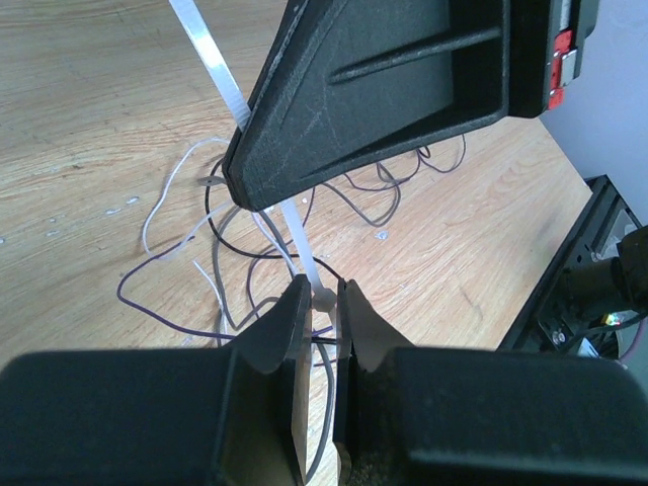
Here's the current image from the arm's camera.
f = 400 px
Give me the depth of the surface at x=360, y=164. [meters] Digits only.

0.109

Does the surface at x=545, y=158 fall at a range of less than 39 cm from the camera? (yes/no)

no

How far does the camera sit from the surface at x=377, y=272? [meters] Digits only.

0.369

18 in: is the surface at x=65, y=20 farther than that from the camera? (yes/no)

no

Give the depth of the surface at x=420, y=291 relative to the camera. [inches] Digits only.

15.3

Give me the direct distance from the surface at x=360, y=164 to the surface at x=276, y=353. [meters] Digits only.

0.057

